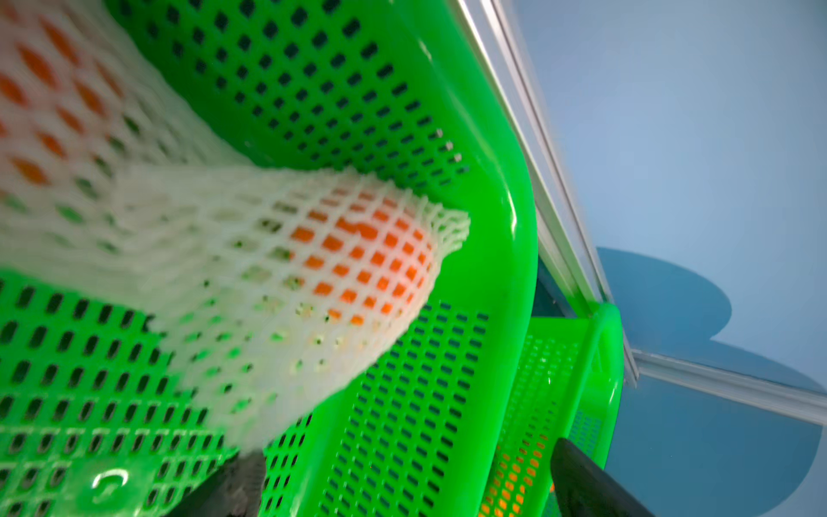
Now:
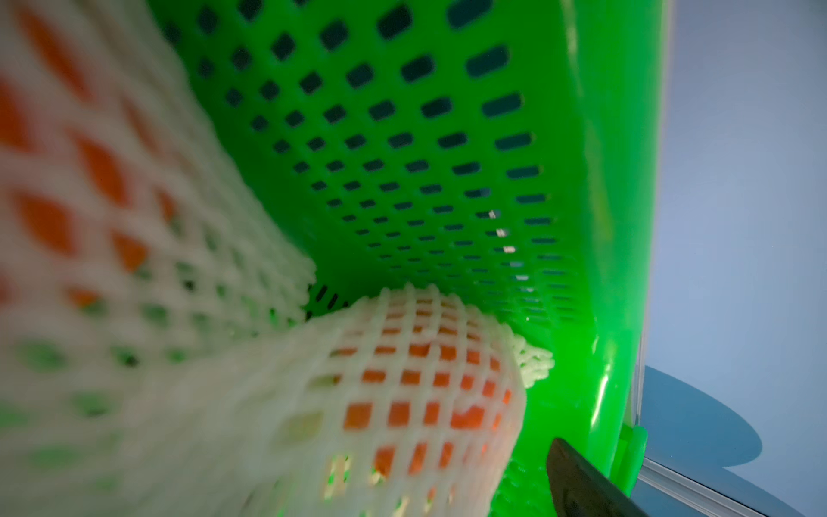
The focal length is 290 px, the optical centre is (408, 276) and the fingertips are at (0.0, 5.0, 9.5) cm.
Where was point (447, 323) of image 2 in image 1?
[346, 180]
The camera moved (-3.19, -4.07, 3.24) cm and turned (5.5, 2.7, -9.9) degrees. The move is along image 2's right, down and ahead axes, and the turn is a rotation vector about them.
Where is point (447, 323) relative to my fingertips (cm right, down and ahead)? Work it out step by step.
Match in image 1: (346, 180)
Lens distortion: small, but non-square pixels can throw off triangulation
Estimated depth ≈ 8.1 cm
Right of the camera = (x - centre x) × depth / focal length = (447 - 408) × 8.1 / 290 = 1.1 cm
Down from the camera = (y - centre y) × depth / focal length = (323 - 276) × 8.1 / 290 = 1.3 cm
From the fingertips = (right, down, depth) - fingertips = (1.1, 1.3, 8.1) - (0.0, 5.0, 9.5) = (1.1, -3.7, -1.4) cm
If I closed now, would that point be between the fingertips? no
